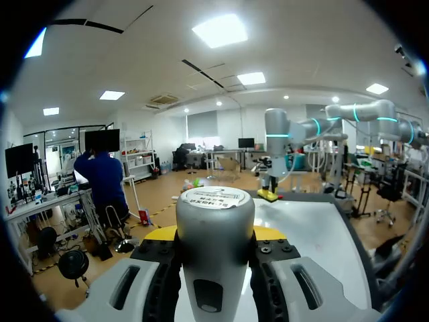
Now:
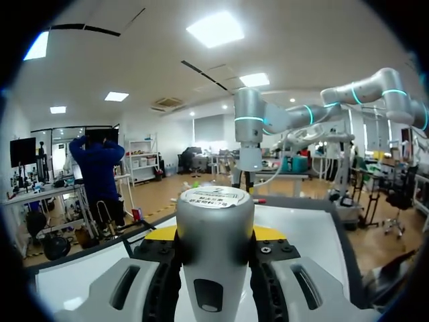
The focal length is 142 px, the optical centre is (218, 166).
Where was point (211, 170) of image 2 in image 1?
[206, 166]
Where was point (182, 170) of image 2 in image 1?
[177, 167]
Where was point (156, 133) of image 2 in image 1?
[151, 130]
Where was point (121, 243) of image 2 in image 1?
hidden
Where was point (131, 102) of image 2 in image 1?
[126, 101]
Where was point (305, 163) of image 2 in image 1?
[304, 160]
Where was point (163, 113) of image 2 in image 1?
[157, 111]
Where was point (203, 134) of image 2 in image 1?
[196, 130]
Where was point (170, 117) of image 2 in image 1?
[164, 114]
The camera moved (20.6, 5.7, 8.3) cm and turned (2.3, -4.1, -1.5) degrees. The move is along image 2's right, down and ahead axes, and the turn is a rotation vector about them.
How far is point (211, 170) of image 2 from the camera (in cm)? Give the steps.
In image 1: (206, 166)
Lens distortion: small
Without the rotation = (206, 166) rotated by (-2.3, 4.1, 1.5) degrees = (216, 172)
Parallax in x = 216 − 211 = 5 px, too small to triangulate
Estimated depth ≈ 554.2 cm
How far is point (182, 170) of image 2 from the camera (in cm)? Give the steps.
In image 1: (177, 167)
Lens distortion: small
Without the rotation = (177, 167) rotated by (-2.3, 4.1, 1.5) degrees = (188, 172)
Parallax in x = 188 − 182 = 6 px, too small to triangulate
Estimated depth ≈ 575.6 cm
